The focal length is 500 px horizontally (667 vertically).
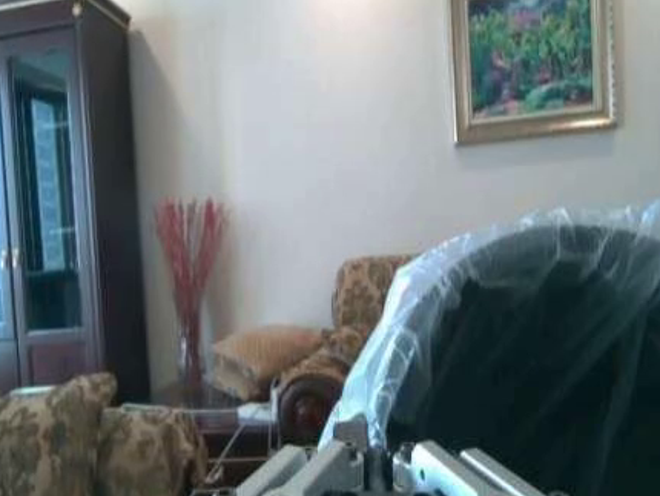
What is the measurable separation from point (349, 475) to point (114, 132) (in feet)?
9.563

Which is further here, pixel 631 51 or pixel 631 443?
pixel 631 51

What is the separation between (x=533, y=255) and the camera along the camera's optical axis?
0.768ft

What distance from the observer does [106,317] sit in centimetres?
260.3

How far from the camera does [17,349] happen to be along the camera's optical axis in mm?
2629

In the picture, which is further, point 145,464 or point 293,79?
point 293,79

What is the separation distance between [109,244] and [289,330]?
1026mm

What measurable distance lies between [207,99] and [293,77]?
1.685 feet

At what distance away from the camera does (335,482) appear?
0.518ft

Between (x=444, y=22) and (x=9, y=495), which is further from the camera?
(x=444, y=22)

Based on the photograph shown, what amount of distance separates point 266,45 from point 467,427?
280.2cm

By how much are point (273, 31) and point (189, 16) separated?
1.673 feet

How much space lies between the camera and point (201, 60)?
292.1 centimetres

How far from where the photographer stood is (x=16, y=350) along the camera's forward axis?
2.631 metres

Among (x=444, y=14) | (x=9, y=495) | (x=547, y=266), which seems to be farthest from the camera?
(x=444, y=14)

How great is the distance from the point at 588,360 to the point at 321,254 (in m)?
2.566

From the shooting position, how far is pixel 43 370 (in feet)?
8.482

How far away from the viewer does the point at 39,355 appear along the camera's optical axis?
2.619 meters

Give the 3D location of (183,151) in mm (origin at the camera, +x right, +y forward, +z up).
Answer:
(-857, 2946, 423)

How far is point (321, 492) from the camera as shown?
151 millimetres

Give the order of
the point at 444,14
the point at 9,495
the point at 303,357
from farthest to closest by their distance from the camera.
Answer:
the point at 444,14 > the point at 303,357 > the point at 9,495

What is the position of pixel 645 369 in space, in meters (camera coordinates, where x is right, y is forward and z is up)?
(0.155, 0.238, -0.045)

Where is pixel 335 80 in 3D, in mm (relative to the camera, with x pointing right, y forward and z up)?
(27, 2788, 696)
